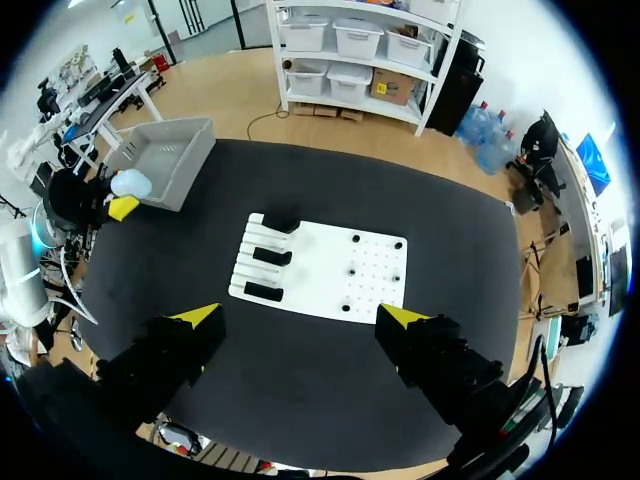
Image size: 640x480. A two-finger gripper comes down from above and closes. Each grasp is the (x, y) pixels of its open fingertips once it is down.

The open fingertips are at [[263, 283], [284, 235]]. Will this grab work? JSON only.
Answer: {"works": false, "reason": "blocked"}

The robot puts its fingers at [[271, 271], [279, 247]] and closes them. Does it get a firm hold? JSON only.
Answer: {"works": true}

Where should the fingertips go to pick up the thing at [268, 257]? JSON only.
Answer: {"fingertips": [[271, 270], [277, 247]]}

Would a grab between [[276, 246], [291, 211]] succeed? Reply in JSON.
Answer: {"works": true}

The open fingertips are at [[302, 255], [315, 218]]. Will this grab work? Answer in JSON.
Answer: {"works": false, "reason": "slips"}

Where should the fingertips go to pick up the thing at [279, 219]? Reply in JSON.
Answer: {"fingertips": [[259, 223], [307, 233]]}

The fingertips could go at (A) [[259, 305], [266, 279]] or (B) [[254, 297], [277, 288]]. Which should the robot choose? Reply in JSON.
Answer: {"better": "A", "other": "too_narrow"}

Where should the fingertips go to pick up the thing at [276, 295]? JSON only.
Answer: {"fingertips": [[263, 305], [268, 280]]}

